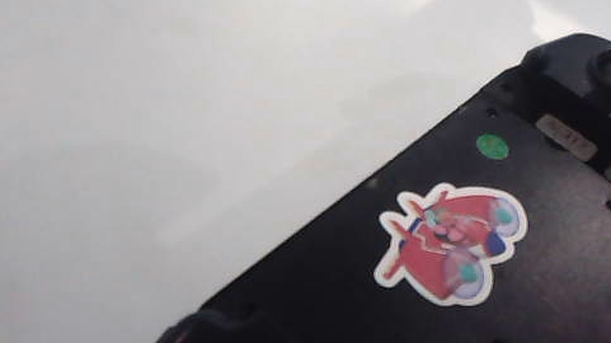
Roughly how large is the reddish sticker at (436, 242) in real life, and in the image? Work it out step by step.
Actual span ~ 3.5 cm
Endpoints: (390, 238), (513, 251)
Apparent span = sqrt((513 - 390)**2 + (251 - 238)**2) = 124 px
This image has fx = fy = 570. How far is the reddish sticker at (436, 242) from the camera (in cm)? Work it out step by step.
Depth = focal length * actual span / apparent span = 570 * 3.5 / 124 = 16.1 cm
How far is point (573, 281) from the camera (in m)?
0.158
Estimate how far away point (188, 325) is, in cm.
12.0
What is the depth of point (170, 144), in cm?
18.2
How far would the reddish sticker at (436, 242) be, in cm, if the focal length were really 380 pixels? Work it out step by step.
Depth = focal length * actual span / apparent span = 380 * 3.5 / 124 = 10.7 cm
